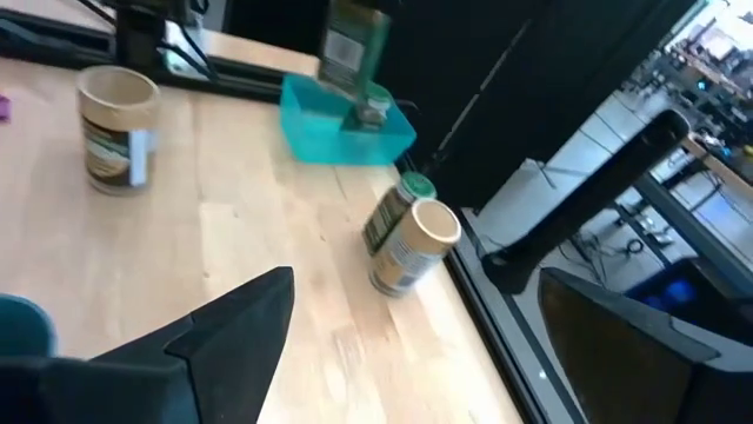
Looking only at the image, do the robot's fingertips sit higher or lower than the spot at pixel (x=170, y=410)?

higher

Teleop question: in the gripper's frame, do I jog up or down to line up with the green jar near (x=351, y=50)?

up

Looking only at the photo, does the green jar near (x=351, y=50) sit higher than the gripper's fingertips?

yes

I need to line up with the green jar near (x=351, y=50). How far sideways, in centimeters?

left 3 cm

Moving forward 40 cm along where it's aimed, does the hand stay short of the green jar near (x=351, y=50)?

no

